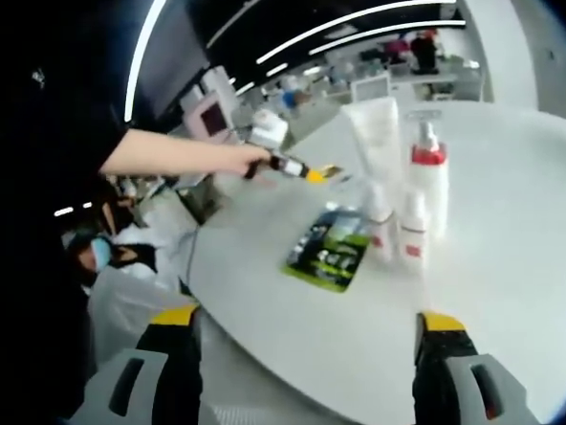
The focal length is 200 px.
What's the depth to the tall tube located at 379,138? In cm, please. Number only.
18.6
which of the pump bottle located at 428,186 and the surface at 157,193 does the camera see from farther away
surface at 157,193
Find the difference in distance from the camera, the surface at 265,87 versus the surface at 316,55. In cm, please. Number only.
57.9
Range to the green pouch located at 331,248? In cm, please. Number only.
29.1
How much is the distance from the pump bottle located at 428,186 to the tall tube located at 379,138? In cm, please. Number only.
7.3
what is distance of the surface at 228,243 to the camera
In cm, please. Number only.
45.1
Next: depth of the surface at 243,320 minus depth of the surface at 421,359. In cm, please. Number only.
20.5
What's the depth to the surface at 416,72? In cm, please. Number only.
205.0
